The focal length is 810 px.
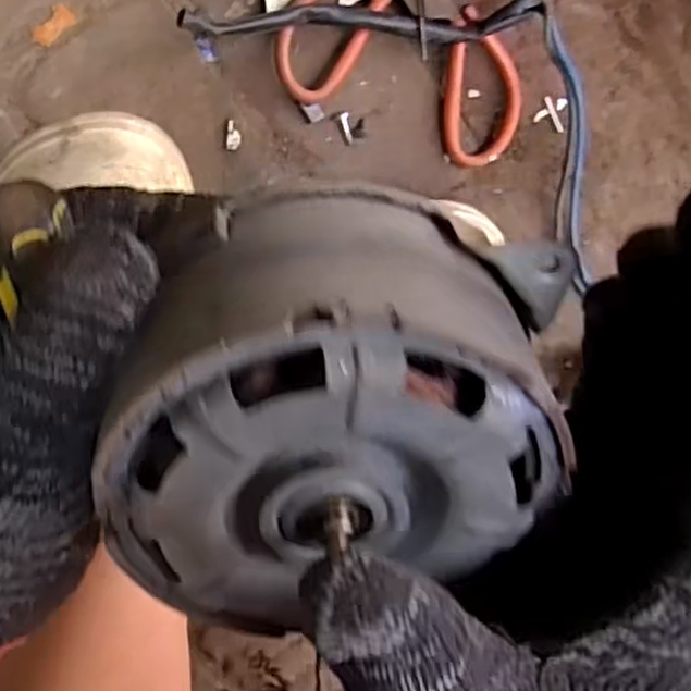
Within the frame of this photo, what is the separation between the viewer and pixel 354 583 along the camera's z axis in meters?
0.127

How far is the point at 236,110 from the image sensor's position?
510mm

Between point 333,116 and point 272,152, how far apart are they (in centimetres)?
4.5

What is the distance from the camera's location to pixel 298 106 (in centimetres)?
51.5

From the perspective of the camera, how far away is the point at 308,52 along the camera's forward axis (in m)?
0.510

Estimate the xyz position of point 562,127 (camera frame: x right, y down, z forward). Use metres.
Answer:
(0.144, -0.147, 0.563)

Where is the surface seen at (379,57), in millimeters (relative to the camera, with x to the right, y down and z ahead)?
(21, -187, 525)

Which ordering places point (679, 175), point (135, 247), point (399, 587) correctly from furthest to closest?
point (679, 175), point (135, 247), point (399, 587)

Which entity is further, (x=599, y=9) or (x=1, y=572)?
(x=599, y=9)

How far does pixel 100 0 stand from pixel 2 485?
394 millimetres

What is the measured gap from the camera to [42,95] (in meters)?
0.477

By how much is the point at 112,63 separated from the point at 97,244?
37.6 centimetres

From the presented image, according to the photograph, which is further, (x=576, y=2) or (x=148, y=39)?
(x=576, y=2)

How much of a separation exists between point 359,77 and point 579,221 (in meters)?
0.179

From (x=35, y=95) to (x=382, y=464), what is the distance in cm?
40.3

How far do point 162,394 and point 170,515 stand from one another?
0.029m

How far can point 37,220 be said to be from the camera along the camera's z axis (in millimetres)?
166

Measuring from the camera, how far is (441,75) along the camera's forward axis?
0.540 metres

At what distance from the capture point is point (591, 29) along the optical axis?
0.557 m

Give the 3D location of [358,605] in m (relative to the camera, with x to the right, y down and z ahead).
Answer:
(0.002, 0.039, 0.126)

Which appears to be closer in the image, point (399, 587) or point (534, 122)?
point (399, 587)

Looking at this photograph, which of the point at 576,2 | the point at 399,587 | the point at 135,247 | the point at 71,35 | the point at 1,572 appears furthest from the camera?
the point at 576,2

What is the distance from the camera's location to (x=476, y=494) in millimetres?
174
